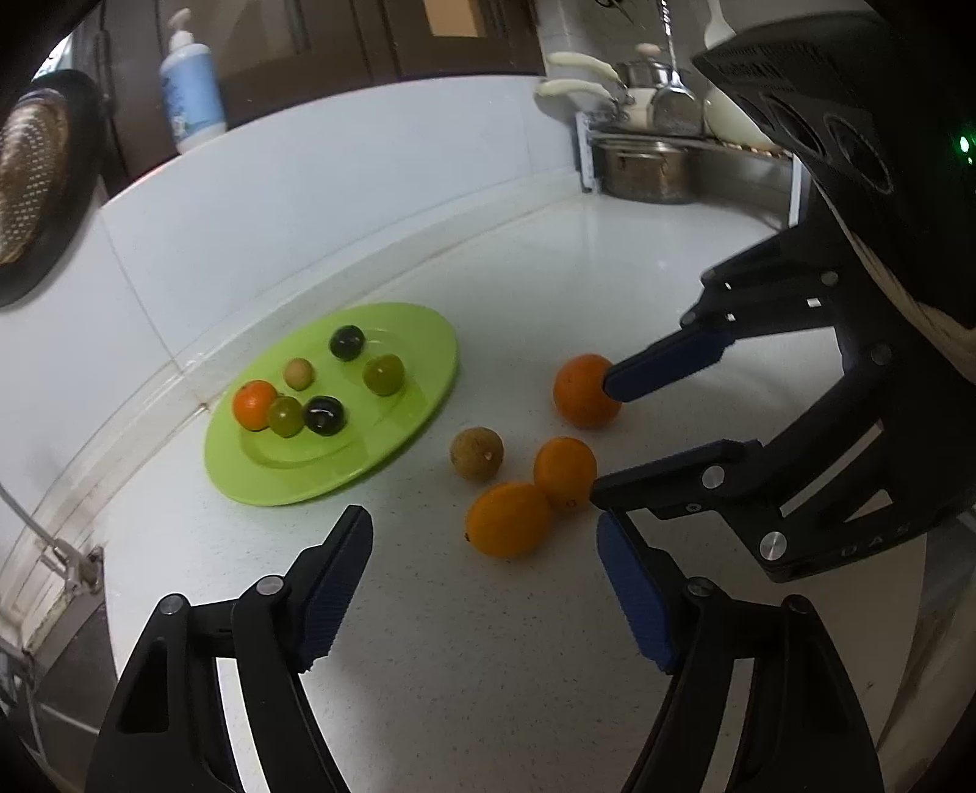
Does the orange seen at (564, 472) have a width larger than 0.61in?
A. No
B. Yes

B

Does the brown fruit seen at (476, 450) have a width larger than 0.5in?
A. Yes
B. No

A

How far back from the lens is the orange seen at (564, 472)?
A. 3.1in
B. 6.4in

B

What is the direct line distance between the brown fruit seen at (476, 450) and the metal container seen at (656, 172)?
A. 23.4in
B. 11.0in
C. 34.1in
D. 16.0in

A

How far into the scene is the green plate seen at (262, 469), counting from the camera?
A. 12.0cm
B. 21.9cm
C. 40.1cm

B

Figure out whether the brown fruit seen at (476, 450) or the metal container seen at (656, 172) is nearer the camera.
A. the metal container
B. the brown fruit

B

